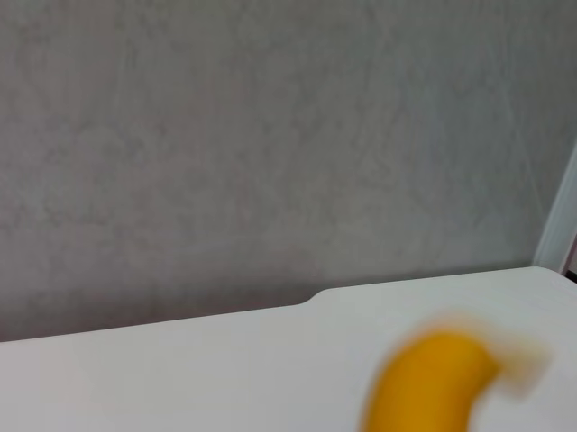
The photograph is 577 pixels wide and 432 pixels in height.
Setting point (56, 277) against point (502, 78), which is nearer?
point (56, 277)

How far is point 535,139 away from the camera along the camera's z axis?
719 millimetres

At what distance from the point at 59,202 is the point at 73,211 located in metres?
0.01

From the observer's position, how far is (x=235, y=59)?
20.03 inches

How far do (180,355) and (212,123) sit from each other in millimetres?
218

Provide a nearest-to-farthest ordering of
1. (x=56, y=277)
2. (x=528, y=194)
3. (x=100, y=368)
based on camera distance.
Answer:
1. (x=100, y=368)
2. (x=56, y=277)
3. (x=528, y=194)

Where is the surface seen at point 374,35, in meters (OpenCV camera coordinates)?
(0.093, -0.185, 0.558)

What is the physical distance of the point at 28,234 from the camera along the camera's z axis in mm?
493

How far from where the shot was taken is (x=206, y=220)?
0.56 m

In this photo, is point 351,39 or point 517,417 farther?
point 351,39

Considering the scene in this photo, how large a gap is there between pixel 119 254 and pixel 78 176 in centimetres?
8.9

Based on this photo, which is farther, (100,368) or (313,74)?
(313,74)

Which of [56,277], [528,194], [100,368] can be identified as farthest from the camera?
[528,194]

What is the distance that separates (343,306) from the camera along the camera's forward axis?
2.055ft

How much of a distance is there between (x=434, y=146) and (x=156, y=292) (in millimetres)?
358

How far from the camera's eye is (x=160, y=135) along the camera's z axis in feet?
1.67

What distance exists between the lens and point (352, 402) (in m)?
0.48

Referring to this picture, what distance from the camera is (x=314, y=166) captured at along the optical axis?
0.59m

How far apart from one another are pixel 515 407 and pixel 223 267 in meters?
0.32

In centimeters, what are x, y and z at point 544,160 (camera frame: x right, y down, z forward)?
(35.1, -7.8, 74.4)

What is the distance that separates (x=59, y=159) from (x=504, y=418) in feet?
1.48

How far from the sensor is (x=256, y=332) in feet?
1.81

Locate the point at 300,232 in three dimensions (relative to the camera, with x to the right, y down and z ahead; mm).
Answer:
(21, 16, 620)
